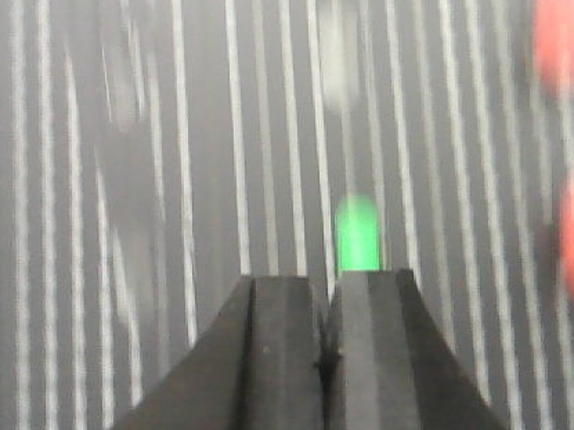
The spot at pixel (x=89, y=10) is how far from the camera? In cm, please. Round it.
~40 centimeters
Where along the depth axis is the spot at pixel (x=180, y=365), counting from the camera? In cm, please. Round it.
~9 centimeters
How far from the camera would you say the spot at pixel (x=475, y=38) is? In cm, please. Round it.
~39 centimeters
Find the distance between the spot at pixel (x=89, y=0) and the camera. In cm, please. Round it.
~40 centimeters
Distance of the spot at pixel (x=176, y=188) from the lens? In cm, please. Round it.
~40 centimeters
What is the Euclidean distance between the spot at pixel (x=150, y=54) and the spot at pixel (x=176, y=188)? In cm, please. Round it.
~8 centimeters
the depth at the spot at pixel (x=141, y=309)? In cm, please. Round it.
~40 centimeters
